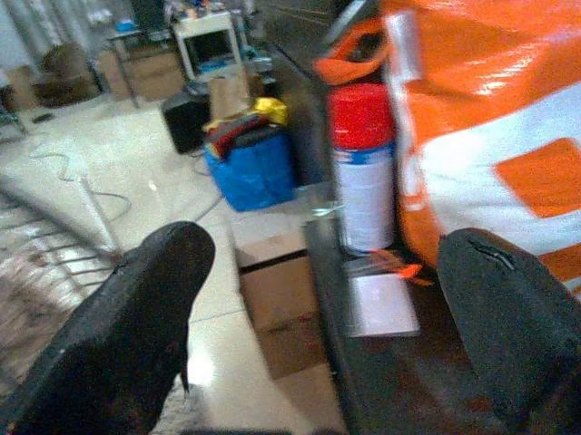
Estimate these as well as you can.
camera proximity the surface at (364, 55) vs the surface at (525, 408) = The surface at (525, 408).
depth to the surface at (396, 296) = 40.0cm.
3D distance between the surface at (389, 200) and the surface at (512, 274) = 34.3cm.
the surface at (526, 232) observed depth = 29.4cm.
